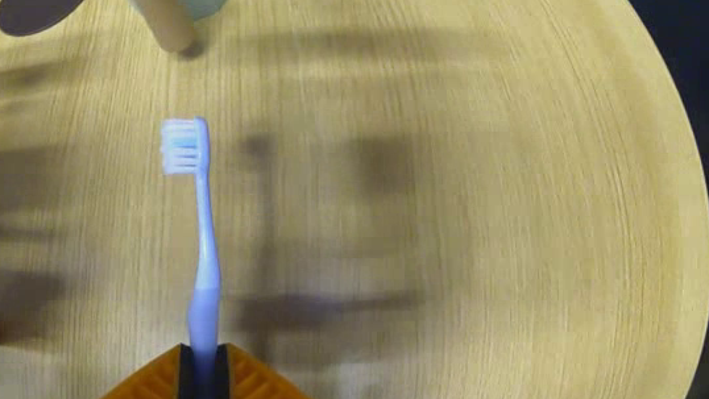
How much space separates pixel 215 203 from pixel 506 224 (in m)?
0.159

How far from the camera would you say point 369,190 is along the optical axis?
0.728 ft

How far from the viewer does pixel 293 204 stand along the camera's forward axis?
0.704 ft

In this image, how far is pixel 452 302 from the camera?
21.2cm

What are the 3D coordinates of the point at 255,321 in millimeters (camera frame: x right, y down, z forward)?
(-45, 69, 197)

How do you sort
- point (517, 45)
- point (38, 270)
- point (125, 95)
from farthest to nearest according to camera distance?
point (517, 45)
point (125, 95)
point (38, 270)

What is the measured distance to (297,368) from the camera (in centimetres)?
19.4

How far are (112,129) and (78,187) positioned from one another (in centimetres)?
4.4

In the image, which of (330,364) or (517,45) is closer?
(330,364)

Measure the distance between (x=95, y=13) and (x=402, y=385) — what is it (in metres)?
0.334

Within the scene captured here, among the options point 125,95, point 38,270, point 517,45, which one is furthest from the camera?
point 517,45

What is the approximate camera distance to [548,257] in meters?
0.226

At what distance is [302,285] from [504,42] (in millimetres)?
219

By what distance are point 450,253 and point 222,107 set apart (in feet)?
0.504

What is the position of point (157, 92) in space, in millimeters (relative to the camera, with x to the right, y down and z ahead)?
(-113, -72, 222)

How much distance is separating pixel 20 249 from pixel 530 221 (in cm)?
29.3

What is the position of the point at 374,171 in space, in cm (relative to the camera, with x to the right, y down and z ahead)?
(1.1, -1.6, 22.5)

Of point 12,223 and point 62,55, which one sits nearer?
point 12,223

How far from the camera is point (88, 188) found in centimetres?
20.1

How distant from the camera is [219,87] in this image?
227mm

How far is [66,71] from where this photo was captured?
0.720 feet

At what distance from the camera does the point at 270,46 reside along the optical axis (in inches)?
9.40

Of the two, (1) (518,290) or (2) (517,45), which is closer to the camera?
(1) (518,290)
